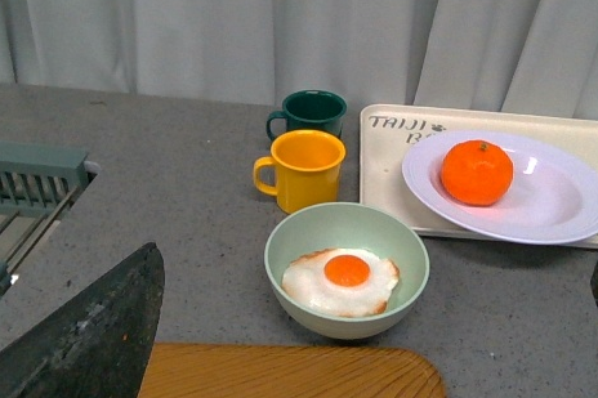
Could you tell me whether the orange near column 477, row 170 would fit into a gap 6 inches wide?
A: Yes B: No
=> A
